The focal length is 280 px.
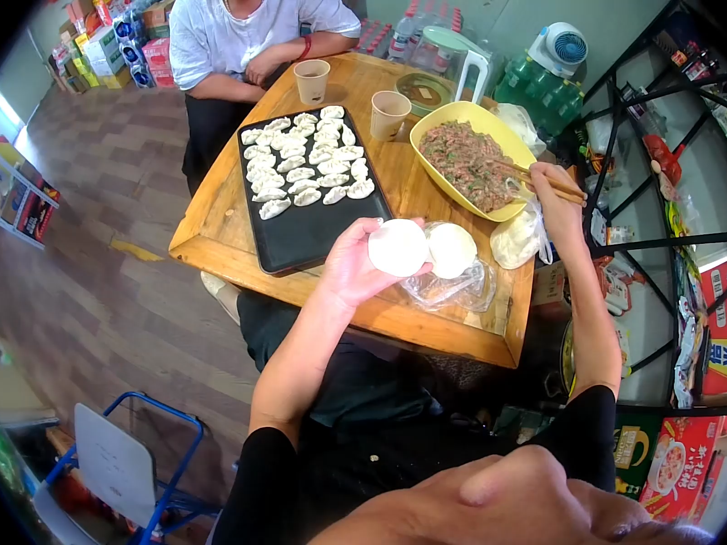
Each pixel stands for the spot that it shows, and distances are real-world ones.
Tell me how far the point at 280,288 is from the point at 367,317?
0.14m

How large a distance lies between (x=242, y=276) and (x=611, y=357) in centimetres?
57.3

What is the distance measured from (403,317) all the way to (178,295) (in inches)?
39.26

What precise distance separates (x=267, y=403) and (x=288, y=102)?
1.922ft

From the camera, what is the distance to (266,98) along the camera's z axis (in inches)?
20.40

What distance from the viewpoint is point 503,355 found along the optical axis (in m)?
0.44

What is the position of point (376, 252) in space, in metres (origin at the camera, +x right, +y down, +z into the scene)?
(0.016, -0.025, 0.356)

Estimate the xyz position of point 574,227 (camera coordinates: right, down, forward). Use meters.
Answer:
(0.267, -0.060, 0.278)

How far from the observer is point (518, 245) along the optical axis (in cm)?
43.7

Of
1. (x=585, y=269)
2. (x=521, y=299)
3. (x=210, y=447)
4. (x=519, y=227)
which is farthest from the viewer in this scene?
(x=210, y=447)

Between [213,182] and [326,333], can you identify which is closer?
[326,333]

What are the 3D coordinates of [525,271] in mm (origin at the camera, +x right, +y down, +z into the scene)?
(320, -3, 488)

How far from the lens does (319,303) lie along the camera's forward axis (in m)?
0.34

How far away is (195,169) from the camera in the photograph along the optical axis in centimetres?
64.5

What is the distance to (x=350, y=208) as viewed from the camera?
46.7cm

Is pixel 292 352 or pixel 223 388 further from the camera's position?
pixel 223 388

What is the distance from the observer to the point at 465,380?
96.7 cm

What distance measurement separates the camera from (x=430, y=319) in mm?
440

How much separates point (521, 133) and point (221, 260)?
664mm

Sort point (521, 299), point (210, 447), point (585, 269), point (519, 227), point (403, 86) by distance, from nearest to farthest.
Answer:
point (585, 269) < point (519, 227) < point (521, 299) < point (403, 86) < point (210, 447)

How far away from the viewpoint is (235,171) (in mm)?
460

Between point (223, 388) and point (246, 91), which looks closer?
point (246, 91)

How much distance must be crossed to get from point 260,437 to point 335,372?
0.17 metres
